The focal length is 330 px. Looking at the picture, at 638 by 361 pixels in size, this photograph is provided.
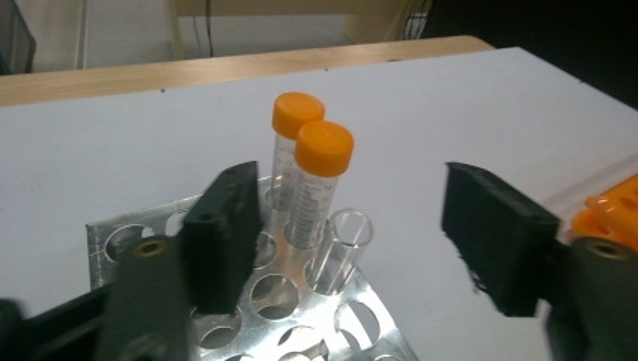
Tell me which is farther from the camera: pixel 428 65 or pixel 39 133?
pixel 428 65

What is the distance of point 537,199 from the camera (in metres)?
0.30

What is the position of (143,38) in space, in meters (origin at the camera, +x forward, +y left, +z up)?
(1.923, 1.038, 0.844)

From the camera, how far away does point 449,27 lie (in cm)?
138.3

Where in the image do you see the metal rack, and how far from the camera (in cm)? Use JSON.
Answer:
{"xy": [112, 241], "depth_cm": 13.7}

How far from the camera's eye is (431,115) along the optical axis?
15.17 inches

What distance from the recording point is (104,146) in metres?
0.28

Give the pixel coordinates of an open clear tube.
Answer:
(340, 251)

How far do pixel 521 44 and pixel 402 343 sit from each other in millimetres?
1419

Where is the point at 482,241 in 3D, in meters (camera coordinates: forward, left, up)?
(0.082, -0.041, -0.015)

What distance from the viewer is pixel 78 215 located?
0.23 m

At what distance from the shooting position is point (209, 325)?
0.388 feet

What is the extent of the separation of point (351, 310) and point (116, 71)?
419 mm

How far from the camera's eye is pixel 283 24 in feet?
7.26

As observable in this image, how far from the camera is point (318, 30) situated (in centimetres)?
222.3

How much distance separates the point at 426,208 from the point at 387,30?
181.9cm

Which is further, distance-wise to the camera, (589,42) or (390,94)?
(589,42)

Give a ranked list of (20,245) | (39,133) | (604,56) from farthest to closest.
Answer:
(604,56) > (39,133) > (20,245)

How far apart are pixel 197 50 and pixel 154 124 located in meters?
1.39
